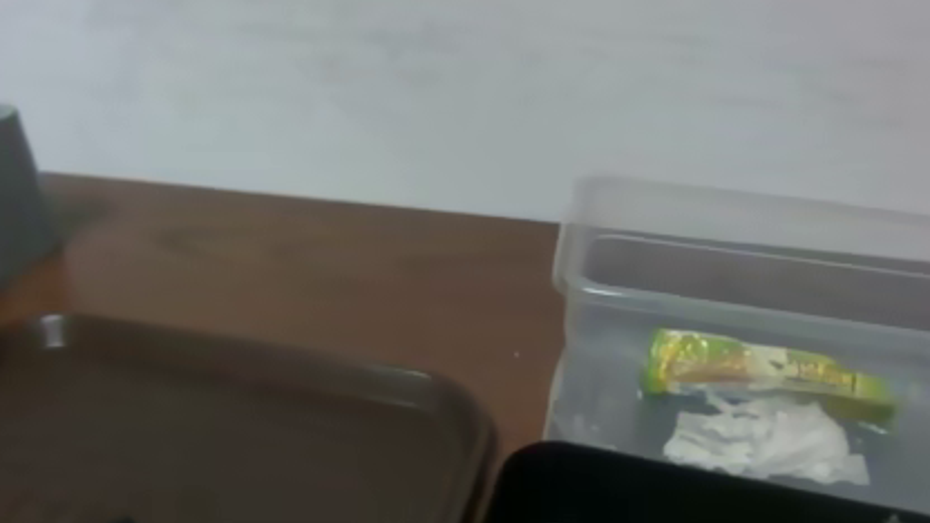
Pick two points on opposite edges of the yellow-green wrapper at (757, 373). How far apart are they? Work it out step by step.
Actual size ≈ 13.2 cm
Endpoints: (649, 358), (888, 391)
Size in the image = sqrt((888 - 649)^2 + (391 - 358)^2) = 241 px
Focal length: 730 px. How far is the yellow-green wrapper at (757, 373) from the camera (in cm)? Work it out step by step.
Depth = focal length * actual size / size in the image = 730 * 13.2 / 241 = 40.0 cm
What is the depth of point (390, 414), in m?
0.38
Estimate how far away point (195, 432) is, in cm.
36.4
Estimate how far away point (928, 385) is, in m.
0.41
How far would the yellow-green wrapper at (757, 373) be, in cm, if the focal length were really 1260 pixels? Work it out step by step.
Depth = focal length * actual size / size in the image = 1260 * 13.2 / 241 = 69.0 cm
